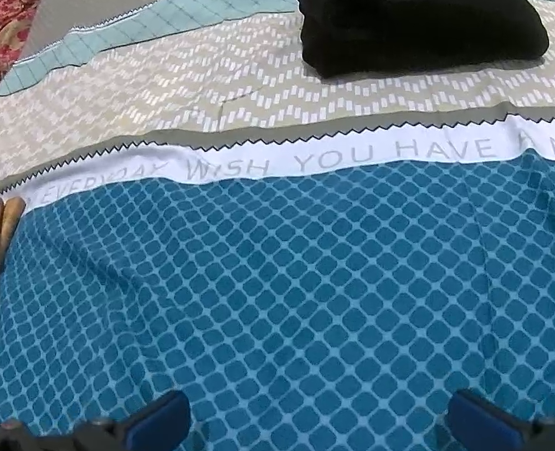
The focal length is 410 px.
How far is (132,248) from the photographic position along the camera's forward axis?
0.256 metres

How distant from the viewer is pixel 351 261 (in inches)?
8.03

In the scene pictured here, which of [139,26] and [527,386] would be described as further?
[139,26]

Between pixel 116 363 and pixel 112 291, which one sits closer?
pixel 116 363

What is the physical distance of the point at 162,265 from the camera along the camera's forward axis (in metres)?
0.237

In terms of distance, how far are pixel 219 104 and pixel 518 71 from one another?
9.92 inches

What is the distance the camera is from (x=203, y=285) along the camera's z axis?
219 millimetres

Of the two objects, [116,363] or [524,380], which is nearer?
[524,380]

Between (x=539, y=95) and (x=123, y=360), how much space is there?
0.337m

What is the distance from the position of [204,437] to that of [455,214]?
168 mm

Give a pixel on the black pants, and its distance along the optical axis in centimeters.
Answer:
(417, 9), 28.4 centimeters

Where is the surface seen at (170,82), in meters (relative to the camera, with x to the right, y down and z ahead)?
(-0.112, -0.149, 0.402)

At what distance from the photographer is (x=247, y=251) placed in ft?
0.742

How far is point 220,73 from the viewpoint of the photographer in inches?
15.07

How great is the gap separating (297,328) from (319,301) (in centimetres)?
1.7

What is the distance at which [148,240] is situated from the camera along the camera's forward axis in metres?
0.256

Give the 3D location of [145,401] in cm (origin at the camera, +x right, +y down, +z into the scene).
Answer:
(-6.5, 8.1, 17.9)

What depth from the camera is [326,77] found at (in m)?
0.338
